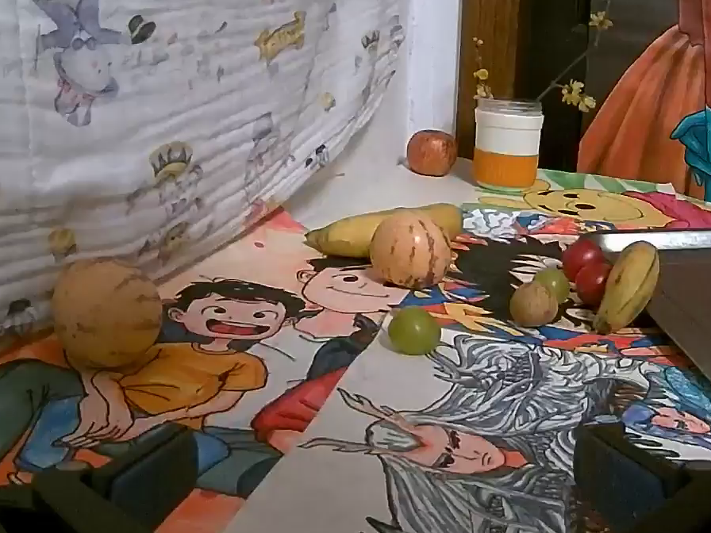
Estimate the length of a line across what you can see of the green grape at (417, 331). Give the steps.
True size ≈ 2.6 cm
Opposite edges: (388, 331), (440, 331)
Size in the image = 440 - 388 = 52 px
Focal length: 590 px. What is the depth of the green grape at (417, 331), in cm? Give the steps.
Depth = focal length × true size / size in the image = 590 × 2.6 / 52 = 29.5 cm
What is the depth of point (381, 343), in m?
0.306
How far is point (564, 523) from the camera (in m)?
0.180
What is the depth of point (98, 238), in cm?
25.7
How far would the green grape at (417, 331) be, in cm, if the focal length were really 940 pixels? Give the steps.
Depth = focal length × true size / size in the image = 940 × 2.6 / 52 = 47.0 cm
